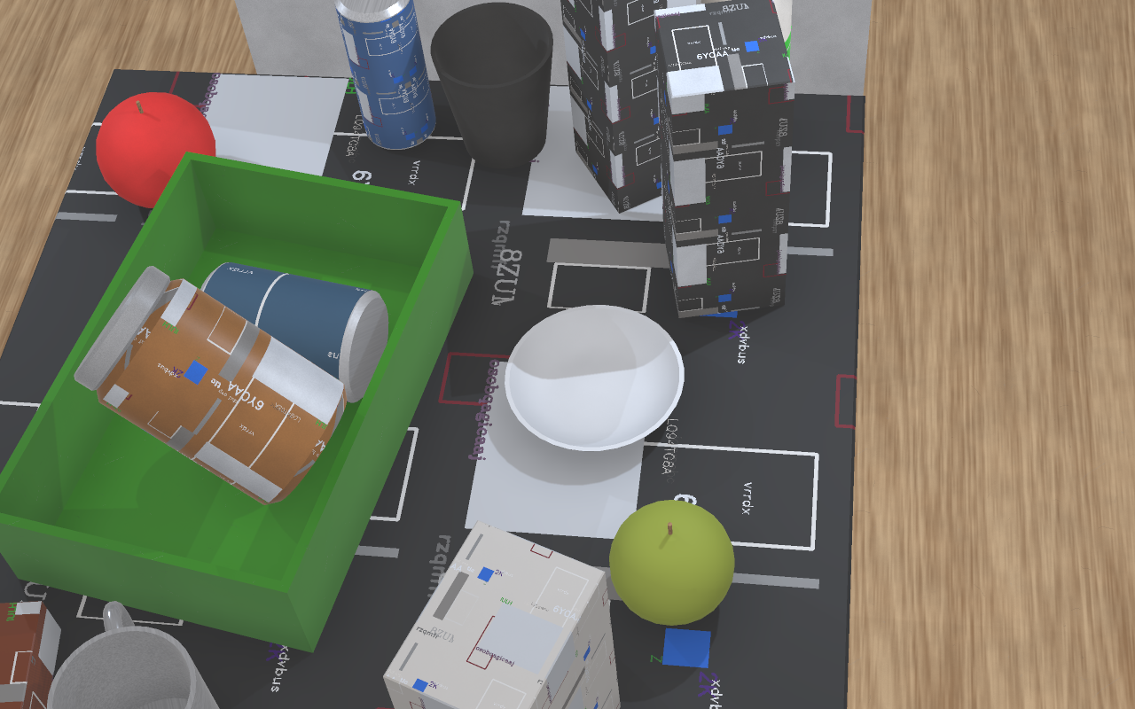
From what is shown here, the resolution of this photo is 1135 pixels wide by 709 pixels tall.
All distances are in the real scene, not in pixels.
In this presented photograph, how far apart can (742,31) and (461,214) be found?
236 mm

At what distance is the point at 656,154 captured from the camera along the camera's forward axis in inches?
46.20

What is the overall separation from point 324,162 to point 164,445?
0.261 meters

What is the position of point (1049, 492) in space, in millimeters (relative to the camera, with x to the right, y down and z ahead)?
(545, 156, 1923)

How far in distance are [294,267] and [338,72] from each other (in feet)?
1.798

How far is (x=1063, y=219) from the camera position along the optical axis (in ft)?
7.073

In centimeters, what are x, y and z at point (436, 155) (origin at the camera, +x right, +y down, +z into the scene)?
(-9.6, -14.6, 125.0)

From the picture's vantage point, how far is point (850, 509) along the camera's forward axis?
3.438 ft

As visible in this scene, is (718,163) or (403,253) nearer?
(718,163)

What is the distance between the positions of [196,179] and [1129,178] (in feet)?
4.634

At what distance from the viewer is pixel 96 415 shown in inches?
43.46

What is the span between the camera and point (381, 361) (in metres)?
1.047

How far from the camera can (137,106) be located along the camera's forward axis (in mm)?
1183

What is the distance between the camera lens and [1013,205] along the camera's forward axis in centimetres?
217.6

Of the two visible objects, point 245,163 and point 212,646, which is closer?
point 212,646

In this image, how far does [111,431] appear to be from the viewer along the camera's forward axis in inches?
44.09

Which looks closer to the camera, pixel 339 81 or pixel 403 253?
pixel 403 253
